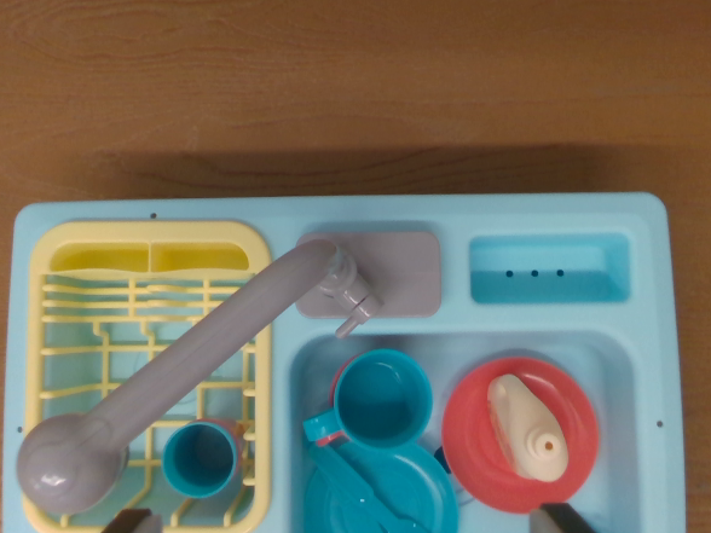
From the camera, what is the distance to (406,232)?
1.390 ft

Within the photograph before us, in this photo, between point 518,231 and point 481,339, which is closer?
point 518,231

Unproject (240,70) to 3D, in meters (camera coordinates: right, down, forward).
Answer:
(-0.086, -0.146, 0.551)

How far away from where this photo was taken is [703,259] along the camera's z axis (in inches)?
21.05

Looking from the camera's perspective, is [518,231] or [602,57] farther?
[602,57]

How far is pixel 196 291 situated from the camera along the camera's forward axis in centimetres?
47.3

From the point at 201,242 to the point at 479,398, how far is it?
0.668ft

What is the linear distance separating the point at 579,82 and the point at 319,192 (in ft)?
0.678

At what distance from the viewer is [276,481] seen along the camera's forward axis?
0.428m

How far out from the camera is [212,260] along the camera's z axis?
0.453 meters

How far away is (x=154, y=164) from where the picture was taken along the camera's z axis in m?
0.546

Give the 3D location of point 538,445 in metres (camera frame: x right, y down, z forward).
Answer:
(0.095, 0.092, 0.383)

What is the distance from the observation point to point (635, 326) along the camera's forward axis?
1.417 ft

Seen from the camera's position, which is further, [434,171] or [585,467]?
[434,171]

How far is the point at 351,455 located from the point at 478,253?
0.154 metres

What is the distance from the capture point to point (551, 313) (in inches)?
17.07

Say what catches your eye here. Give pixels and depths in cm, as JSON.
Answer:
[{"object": "cream detergent bottle", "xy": [529, 423], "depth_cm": 39.6}, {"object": "grey faucet", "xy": [188, 366], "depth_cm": 25.2}, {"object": "teal cup", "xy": [381, 399], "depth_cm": 46.9}, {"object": "blue plate", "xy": [418, 482], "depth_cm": 47.6}, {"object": "red plate", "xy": [478, 451], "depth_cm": 47.6}, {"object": "yellow drying rack", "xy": [79, 324], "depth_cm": 46.9}]

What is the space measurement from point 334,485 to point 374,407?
0.056m
